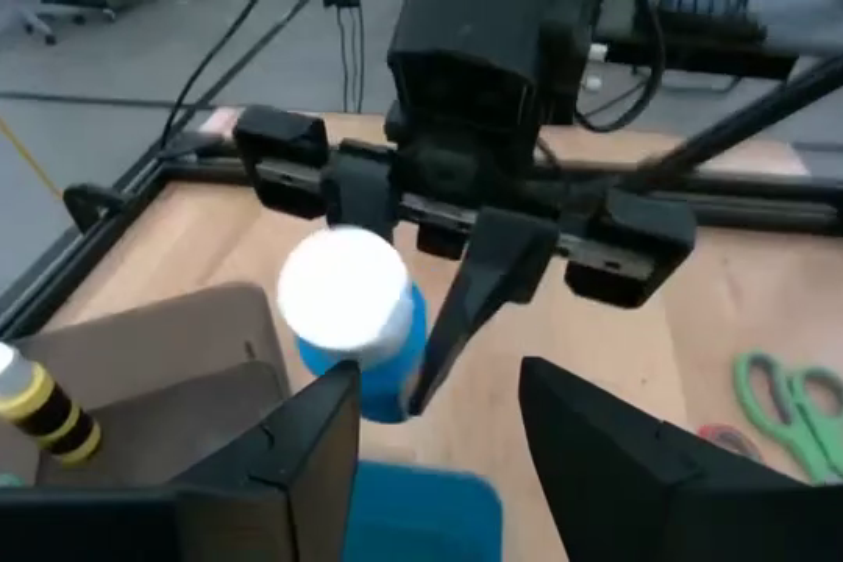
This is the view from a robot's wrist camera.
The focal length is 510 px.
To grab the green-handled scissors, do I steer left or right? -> Right.
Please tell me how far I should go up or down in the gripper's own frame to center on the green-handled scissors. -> Should be 152 mm down.
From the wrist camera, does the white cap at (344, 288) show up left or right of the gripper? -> Left, I think.
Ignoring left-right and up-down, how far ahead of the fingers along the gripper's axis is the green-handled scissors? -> 191 mm forward.
